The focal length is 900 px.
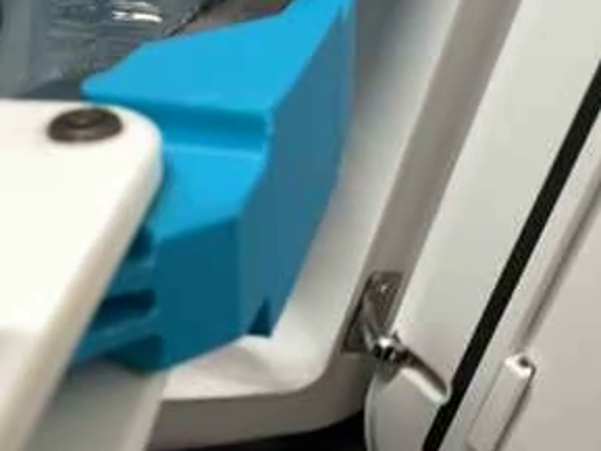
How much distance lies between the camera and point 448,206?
260mm

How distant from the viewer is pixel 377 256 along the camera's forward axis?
0.28 metres

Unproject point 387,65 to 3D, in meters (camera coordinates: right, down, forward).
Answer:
(0.026, -0.049, 0.270)

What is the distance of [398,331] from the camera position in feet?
0.92

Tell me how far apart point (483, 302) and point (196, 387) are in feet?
0.31

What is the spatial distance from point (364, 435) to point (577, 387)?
3.10 inches

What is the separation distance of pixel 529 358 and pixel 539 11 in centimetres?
9.5

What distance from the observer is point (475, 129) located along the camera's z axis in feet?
0.82

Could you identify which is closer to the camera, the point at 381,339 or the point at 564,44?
the point at 564,44

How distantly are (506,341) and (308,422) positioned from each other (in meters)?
0.09

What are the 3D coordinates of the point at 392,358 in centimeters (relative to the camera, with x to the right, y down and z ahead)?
(2.8, 4.0, 27.8)

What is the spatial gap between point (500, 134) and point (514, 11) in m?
0.03

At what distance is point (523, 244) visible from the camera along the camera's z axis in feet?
0.80

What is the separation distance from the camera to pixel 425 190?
26.5cm

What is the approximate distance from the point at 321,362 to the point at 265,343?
0.073 ft

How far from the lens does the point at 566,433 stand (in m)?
0.25

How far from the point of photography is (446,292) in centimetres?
26.4

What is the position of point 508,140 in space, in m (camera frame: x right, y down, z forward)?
(0.057, -0.023, 0.242)

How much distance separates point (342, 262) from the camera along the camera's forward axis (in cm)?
28.9
